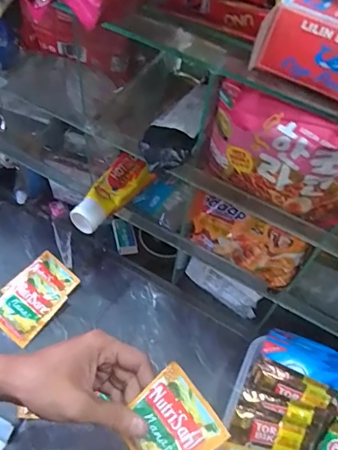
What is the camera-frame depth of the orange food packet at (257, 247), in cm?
46.1
